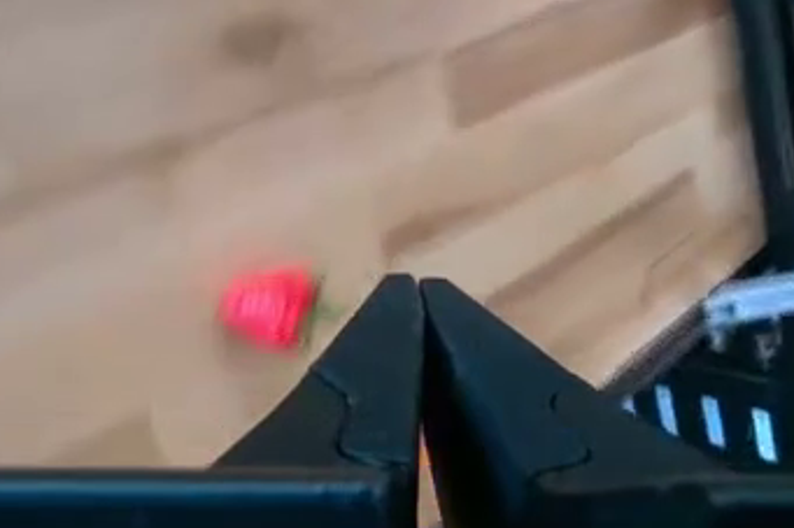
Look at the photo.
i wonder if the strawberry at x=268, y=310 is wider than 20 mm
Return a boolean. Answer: true
